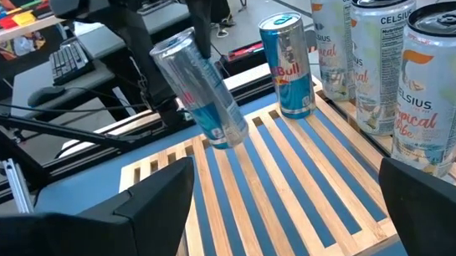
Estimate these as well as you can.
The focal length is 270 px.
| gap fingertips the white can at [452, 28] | 15.9 cm. |
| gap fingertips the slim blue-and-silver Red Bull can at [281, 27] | 23.6 cm. |
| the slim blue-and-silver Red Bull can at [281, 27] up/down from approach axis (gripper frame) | 5.1 cm up. |
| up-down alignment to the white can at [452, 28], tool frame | 5.3 cm up. |
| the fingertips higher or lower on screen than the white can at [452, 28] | Lower. |
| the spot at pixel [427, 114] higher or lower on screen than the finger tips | Higher. |
